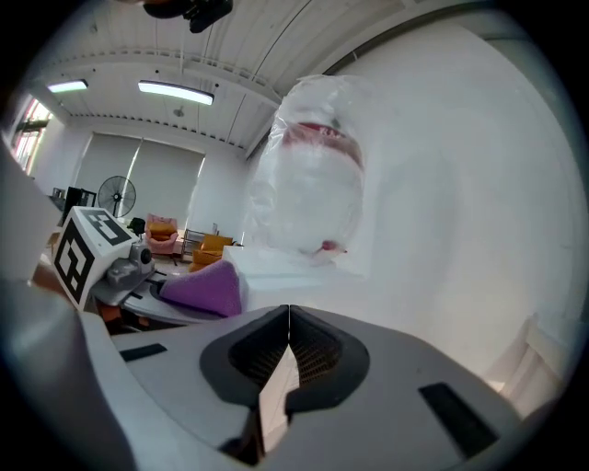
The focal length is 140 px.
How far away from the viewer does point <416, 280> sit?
The camera is 36.8 cm from point <416, 280>.
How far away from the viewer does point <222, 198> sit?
The camera is 291.8 cm from point <222, 198>.
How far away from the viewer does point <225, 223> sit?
The camera is 294.4 cm from point <225, 223>.
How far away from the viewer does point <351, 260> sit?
The camera is 60.6 cm from point <351, 260>.
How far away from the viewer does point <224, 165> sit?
The camera is 291.6 cm from point <224, 165>.
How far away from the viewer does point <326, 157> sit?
The camera is 23.3 cm from point <326, 157>.
